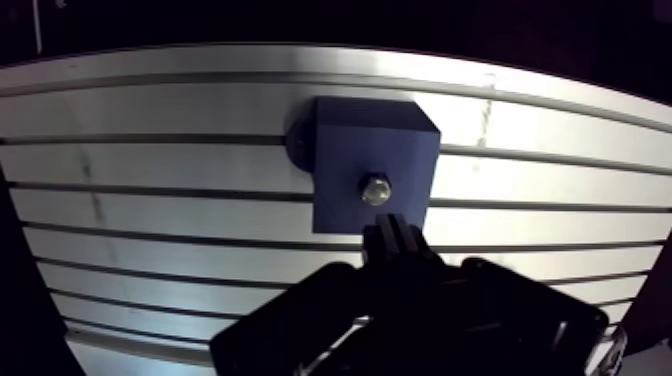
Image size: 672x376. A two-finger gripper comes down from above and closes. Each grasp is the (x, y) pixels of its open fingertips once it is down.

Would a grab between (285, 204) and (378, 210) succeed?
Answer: Yes

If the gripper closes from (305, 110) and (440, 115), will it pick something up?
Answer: Yes

